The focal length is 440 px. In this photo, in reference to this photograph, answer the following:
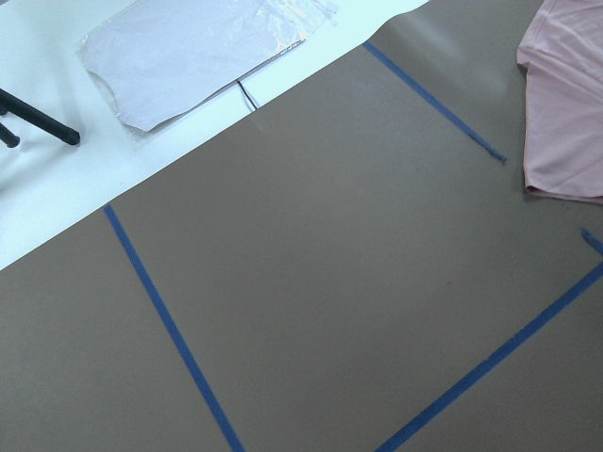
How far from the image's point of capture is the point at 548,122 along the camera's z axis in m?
0.51

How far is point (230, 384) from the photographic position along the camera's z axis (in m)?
0.43

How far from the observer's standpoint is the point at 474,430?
390 mm

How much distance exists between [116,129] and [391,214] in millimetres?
496

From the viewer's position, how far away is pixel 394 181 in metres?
0.51

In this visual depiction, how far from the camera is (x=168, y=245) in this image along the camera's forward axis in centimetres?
50.5

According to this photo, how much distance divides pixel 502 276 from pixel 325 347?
7.61 inches

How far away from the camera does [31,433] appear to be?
43.3 cm

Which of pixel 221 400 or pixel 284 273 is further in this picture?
pixel 284 273

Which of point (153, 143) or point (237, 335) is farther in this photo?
point (153, 143)

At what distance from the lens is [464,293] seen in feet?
1.45

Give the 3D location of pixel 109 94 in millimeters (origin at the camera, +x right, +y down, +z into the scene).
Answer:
(-336, -234, 766)

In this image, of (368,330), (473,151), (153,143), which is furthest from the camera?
(153,143)

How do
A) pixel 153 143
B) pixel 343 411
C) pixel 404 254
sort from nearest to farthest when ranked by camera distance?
1. pixel 343 411
2. pixel 404 254
3. pixel 153 143

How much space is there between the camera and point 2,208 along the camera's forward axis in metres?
0.69

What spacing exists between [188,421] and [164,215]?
233mm

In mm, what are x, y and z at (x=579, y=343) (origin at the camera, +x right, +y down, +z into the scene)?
(260, 108, 409)

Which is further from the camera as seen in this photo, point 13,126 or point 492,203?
point 13,126

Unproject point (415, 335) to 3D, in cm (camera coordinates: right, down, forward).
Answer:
(11.1, 10.5, 43.0)

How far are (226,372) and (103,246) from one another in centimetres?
21.5

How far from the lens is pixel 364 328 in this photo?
43.9 centimetres

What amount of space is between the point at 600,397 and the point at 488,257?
0.16 meters

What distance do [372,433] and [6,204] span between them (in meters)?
0.65
